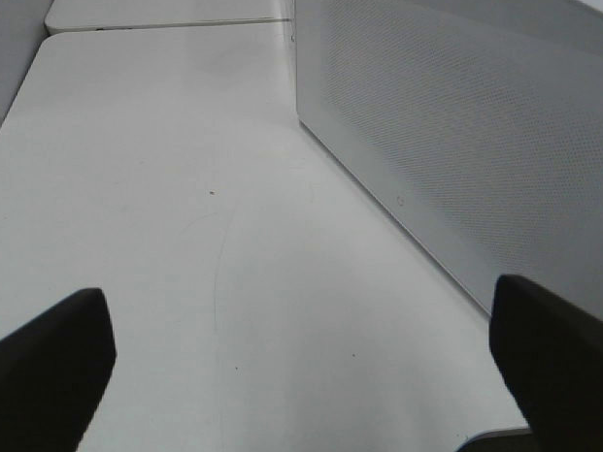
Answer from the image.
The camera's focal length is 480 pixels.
Quick one: how much further out is point (157, 290) than point (485, 209)? (in mm)
by 88 millimeters
So how far is point (157, 290) from the table at (189, 189)? (in mm)
Roughly 119 millimeters.
Is the table at (189, 189) farther from the camera than point (329, 18), or is it the other way around?
The table at (189, 189) is deeper.
